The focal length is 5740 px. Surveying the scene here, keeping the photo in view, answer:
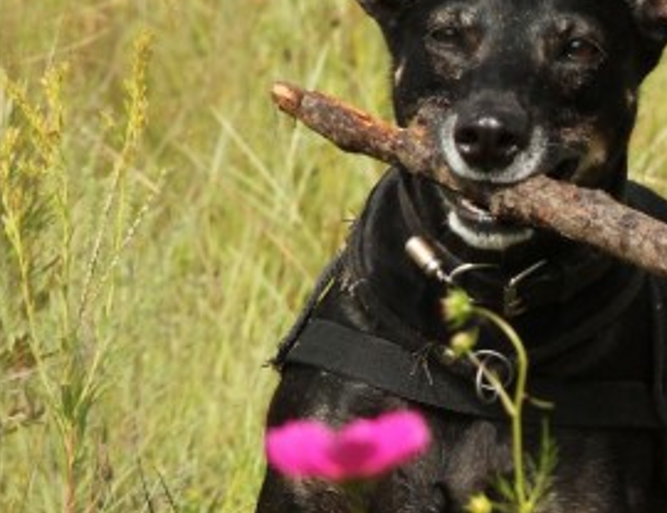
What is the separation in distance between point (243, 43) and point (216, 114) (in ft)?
2.97

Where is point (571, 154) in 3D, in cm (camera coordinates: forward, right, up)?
(875, 36, 16)

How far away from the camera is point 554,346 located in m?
8.51

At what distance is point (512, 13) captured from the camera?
9074 millimetres

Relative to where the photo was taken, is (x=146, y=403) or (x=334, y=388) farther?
(x=146, y=403)

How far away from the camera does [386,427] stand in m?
5.28

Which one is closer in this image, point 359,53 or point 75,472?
point 75,472

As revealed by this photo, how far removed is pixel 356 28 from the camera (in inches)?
535

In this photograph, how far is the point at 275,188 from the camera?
12.2m

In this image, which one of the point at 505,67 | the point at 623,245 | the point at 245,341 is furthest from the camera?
the point at 245,341

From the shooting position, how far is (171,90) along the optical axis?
13232mm

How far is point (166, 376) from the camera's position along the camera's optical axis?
1069cm

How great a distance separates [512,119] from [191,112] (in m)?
4.68

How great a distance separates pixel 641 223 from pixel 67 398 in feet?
4.39

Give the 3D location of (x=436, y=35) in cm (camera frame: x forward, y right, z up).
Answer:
(912, 16, 35)

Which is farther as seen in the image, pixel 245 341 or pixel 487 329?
pixel 245 341

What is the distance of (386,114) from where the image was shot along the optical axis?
12.7 m

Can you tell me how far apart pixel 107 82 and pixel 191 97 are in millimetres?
201

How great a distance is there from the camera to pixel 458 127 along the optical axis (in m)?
8.27

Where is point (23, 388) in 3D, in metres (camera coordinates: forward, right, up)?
(9.71, -0.52, -0.22)

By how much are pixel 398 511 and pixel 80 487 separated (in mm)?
1026

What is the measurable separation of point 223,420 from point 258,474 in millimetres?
631

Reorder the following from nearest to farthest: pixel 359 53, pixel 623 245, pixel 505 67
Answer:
pixel 623 245 < pixel 505 67 < pixel 359 53
